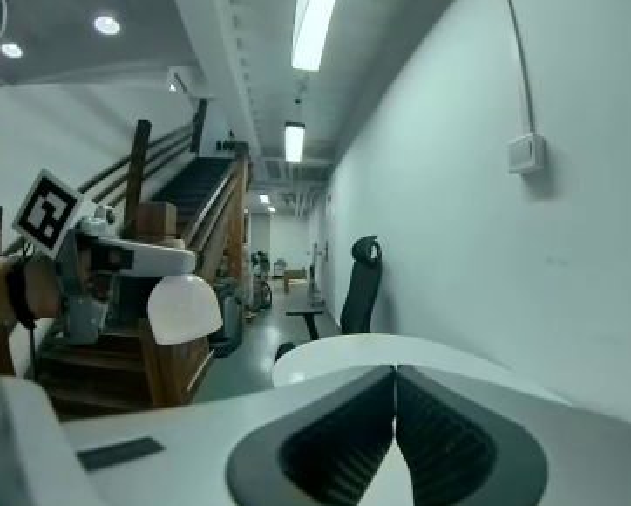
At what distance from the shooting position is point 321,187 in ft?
13.74

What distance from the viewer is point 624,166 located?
0.787 feet

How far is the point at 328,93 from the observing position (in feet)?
7.82

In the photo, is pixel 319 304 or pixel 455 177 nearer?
pixel 455 177

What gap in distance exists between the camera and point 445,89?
0.85m

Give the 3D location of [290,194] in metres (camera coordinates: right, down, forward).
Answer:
(-0.433, -0.952, 4.413)

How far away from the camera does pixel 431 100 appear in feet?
3.18

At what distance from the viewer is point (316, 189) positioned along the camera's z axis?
4.23 meters

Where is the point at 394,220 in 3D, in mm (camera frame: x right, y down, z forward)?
(433, -181, 1413)

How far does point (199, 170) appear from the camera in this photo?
4.88m

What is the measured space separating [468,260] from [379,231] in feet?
3.14

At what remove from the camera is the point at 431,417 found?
77 mm

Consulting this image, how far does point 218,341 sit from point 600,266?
2.90 meters

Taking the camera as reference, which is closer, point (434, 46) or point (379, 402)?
point (379, 402)

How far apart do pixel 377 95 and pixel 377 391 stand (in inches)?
83.62

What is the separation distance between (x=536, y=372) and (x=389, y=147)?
142.0 cm

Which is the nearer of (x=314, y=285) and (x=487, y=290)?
(x=487, y=290)

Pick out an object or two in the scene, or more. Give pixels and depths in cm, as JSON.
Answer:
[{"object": "table", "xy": [352, 349], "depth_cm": 86.9}]
